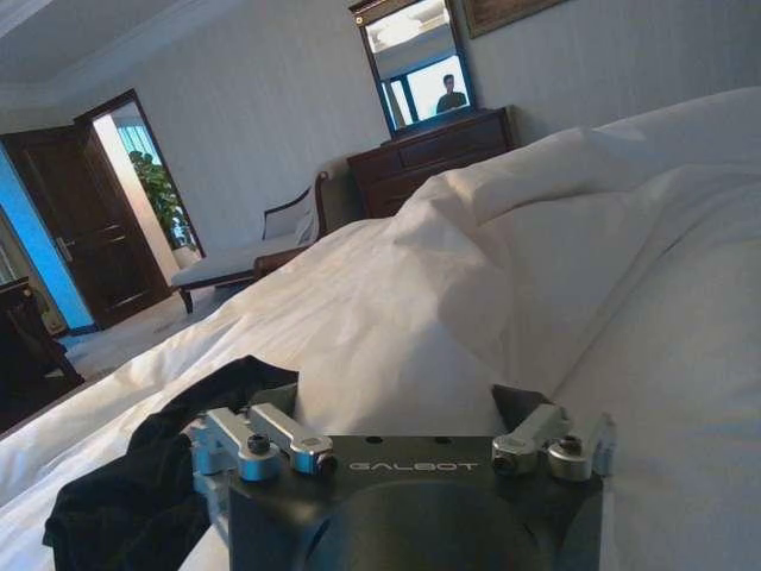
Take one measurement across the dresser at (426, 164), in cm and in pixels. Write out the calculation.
Physical size ≈ 111.8 cm
Edge pixels: (359, 190), (510, 132)
Apparent size = √((510 - 359)² + (190 - 132)²) = 162 px
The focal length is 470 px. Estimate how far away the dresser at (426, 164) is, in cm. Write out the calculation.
Depth = focal length · physical size / apparent size = 470 · 111.8 / 162 = 324.4 cm
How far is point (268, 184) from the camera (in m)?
4.240
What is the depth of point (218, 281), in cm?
391.9
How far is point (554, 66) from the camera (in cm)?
311.8
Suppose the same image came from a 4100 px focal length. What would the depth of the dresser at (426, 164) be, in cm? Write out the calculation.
Depth = focal length · physical size / apparent size = 4100 · 111.8 / 162 = 2829.5 cm
